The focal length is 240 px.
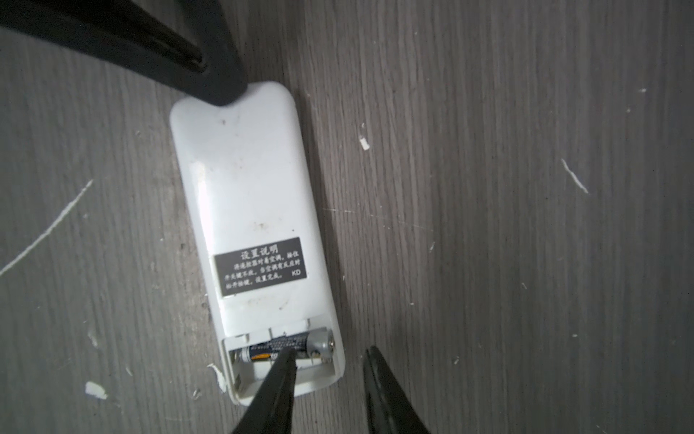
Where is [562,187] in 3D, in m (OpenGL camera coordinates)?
(0.125, 0.017, -0.132)

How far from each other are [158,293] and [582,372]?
0.24 m

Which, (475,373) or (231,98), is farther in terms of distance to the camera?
(475,373)

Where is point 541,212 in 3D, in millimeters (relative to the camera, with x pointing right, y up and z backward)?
(114, 4, -132)

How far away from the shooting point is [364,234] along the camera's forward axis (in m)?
0.13

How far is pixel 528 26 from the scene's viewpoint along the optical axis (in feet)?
0.41

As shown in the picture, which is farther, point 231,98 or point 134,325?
point 134,325

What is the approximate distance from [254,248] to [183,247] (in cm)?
4.3

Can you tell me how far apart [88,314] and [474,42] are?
23.1cm

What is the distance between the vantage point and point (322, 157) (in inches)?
4.82

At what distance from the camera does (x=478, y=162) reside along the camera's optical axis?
0.13 metres

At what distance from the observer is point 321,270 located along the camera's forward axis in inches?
4.30

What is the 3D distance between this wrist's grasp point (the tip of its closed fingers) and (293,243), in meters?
0.04

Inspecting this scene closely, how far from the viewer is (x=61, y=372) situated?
4.74 inches

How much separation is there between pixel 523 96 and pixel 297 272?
0.14 metres

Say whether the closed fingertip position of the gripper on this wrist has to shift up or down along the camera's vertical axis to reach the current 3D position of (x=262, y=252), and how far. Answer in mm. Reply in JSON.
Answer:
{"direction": "up", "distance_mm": 37}

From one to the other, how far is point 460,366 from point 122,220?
0.19 meters

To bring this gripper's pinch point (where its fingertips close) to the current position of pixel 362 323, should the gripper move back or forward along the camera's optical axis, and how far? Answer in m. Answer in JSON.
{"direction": "forward", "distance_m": 0.035}

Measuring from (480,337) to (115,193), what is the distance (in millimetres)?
201

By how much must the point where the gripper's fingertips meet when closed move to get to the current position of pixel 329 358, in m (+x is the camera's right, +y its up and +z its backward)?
(0.000, -0.008, -0.016)

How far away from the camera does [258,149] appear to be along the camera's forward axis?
104 millimetres

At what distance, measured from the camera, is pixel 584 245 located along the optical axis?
0.14 m

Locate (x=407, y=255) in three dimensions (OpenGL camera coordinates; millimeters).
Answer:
(40, -18, -129)

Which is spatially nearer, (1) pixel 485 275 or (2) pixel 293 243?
(2) pixel 293 243

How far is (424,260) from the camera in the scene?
0.424 ft
